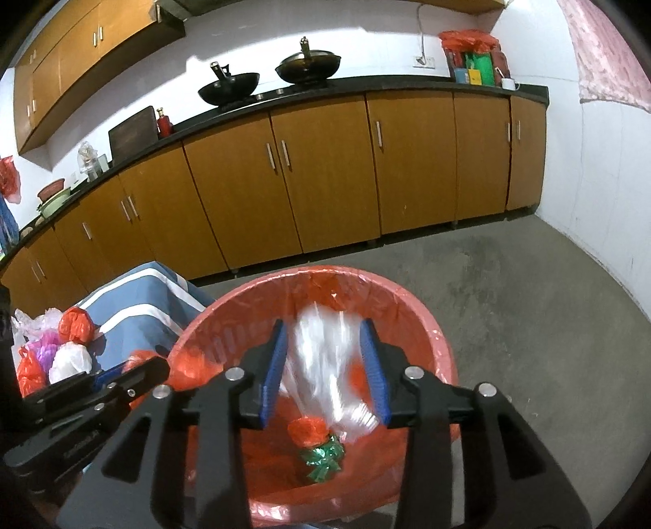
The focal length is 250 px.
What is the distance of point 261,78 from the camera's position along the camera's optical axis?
110.8 cm

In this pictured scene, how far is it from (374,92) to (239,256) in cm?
92.9

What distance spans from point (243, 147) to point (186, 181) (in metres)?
0.288

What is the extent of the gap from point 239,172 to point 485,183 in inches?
46.11

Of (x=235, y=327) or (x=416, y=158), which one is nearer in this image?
(x=235, y=327)

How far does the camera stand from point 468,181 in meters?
1.029

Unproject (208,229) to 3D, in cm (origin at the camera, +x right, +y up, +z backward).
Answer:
(-52.3, 16.4, -103.4)

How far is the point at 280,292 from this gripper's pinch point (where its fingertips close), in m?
0.196

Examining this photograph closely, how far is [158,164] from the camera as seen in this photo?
32.63 inches

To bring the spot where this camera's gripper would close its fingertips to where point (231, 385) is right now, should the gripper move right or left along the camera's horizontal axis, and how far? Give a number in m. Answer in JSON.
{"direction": "left", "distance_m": 0.031}

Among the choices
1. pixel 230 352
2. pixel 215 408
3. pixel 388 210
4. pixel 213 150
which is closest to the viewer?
pixel 215 408

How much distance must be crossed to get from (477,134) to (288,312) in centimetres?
116.0

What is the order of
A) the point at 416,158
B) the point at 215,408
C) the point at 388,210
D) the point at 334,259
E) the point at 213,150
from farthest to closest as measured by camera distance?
the point at 334,259 > the point at 388,210 > the point at 416,158 > the point at 213,150 > the point at 215,408

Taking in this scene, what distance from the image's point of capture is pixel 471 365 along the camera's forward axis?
61.2 cm

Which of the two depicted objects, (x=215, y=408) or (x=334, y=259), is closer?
(x=215, y=408)

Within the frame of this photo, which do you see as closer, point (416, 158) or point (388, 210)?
point (416, 158)

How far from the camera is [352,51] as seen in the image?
1067 millimetres

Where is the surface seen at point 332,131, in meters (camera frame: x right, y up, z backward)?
(0.031, 0.520, -0.868)

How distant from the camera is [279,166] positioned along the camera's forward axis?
0.927m

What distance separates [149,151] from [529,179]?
76.18 inches

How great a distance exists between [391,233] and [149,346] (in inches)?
43.01

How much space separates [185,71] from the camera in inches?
39.12

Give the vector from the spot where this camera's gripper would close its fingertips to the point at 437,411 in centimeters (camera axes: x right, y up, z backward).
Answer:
(3.2, -0.6, 7.1)

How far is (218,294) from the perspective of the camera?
1138mm

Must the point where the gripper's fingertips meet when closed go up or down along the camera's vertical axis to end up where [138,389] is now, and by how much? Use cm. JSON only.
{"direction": "down", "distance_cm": 3.7}

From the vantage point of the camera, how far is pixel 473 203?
110.1 cm

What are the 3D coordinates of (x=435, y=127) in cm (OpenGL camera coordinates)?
(47.4, 58.9, -87.7)
